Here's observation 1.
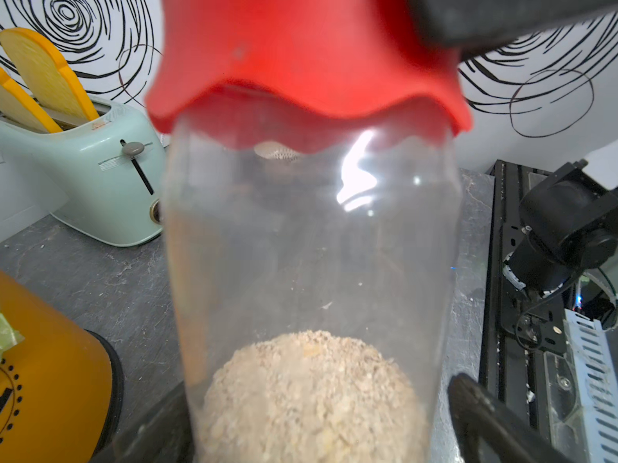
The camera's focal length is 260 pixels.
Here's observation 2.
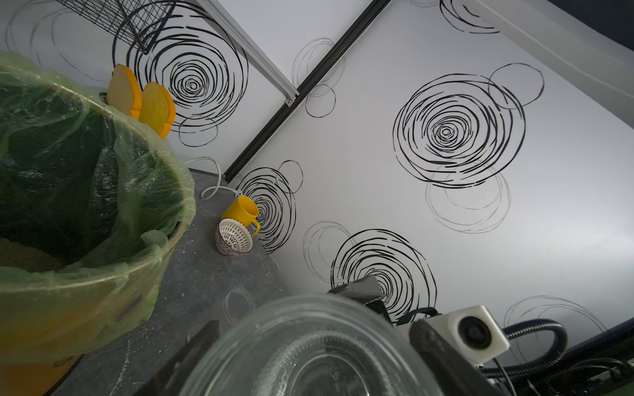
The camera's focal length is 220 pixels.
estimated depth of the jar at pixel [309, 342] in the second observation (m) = 0.080
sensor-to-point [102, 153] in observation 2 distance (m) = 0.273
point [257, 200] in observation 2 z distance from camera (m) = 0.900
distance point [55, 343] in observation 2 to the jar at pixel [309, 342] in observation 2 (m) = 0.194
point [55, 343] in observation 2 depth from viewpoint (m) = 0.151
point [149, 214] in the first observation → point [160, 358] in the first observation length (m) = 0.197
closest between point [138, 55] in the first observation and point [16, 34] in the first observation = point [16, 34] in the first observation
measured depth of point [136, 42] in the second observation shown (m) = 0.466
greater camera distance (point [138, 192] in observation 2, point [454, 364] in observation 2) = point [138, 192] in observation 2
